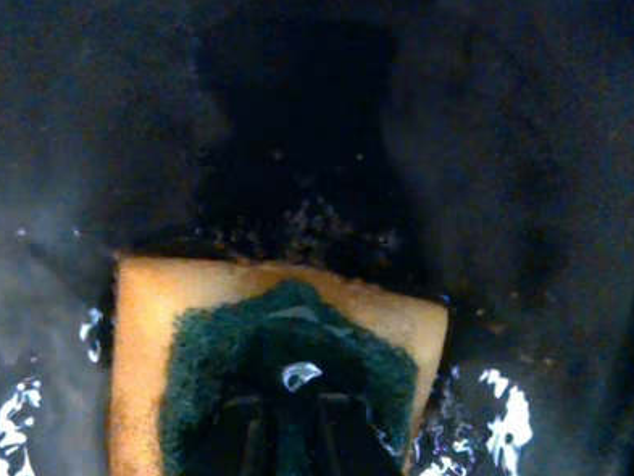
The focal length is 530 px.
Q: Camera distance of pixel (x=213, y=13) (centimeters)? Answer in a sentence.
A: In camera coordinates, pixel (x=213, y=13) has a depth of 8.6 cm.
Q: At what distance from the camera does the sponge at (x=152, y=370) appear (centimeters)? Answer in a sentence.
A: The camera is separated from the sponge at (x=152, y=370) by 8.4 cm.
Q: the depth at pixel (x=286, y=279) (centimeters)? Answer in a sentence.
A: The estimated depth of pixel (x=286, y=279) from the camera is 8.3 cm.
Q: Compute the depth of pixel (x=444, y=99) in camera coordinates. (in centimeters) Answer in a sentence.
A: In this image, the depth of pixel (x=444, y=99) is roughly 9.1 cm.
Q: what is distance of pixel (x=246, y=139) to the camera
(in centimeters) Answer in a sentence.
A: Pixel (x=246, y=139) is at a depth of 9.0 cm.
